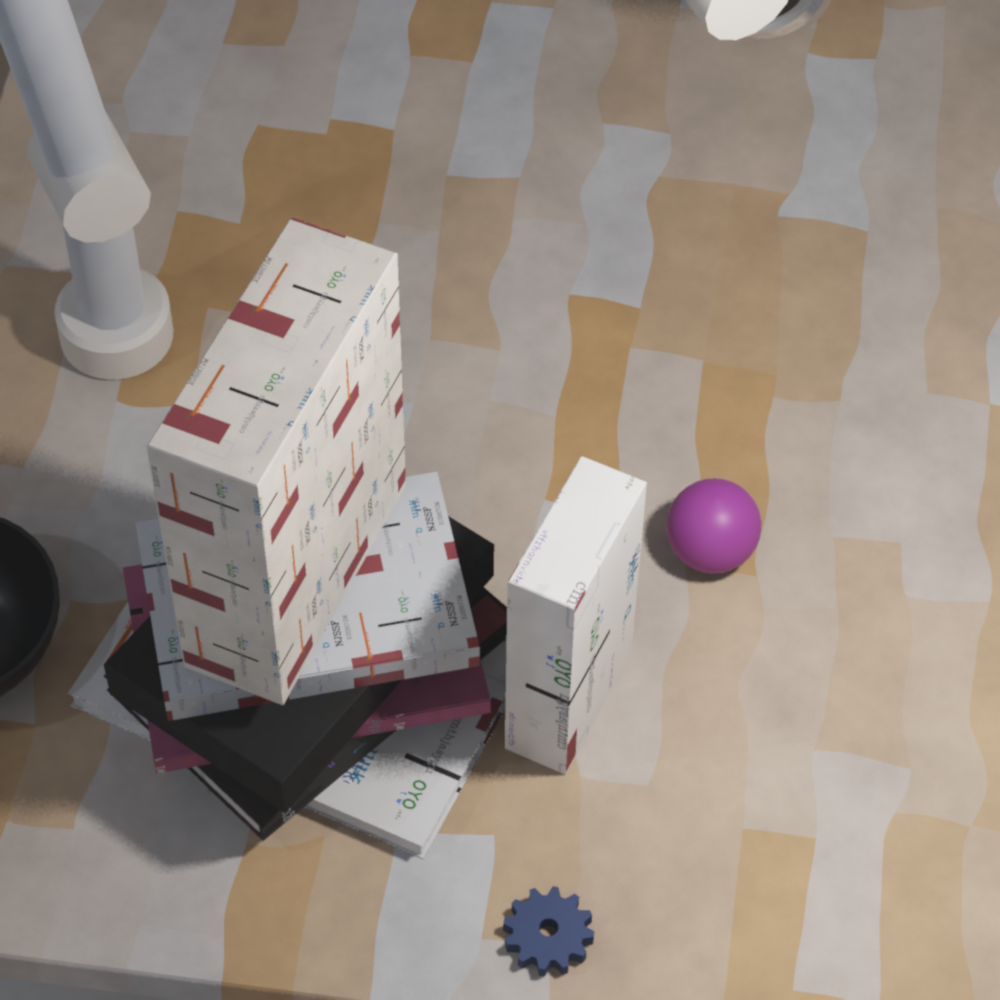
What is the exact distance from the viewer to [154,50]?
6.165 ft

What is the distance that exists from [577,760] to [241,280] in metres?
0.413

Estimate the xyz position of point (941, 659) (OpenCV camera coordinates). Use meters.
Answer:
(0.261, 0.094, 1.605)

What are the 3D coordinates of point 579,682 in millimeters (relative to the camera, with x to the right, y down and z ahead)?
(44, 100, 1495)

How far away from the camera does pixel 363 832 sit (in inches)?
60.50

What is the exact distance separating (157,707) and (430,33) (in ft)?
1.982

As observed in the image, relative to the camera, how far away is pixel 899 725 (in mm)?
1579

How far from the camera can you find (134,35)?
188.7 centimetres

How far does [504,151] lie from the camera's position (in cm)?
182.9

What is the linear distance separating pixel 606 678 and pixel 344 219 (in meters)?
0.404

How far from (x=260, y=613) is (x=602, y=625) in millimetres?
206

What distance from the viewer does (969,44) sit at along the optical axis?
1888mm

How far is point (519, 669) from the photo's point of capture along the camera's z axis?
1488mm

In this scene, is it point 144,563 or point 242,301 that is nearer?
point 242,301

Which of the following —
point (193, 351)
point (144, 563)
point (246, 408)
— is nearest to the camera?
point (246, 408)

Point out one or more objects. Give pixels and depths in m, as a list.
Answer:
- box [572,613]: 1.417 m

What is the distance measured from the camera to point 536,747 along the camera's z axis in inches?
60.99

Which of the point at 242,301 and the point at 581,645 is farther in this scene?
the point at 581,645
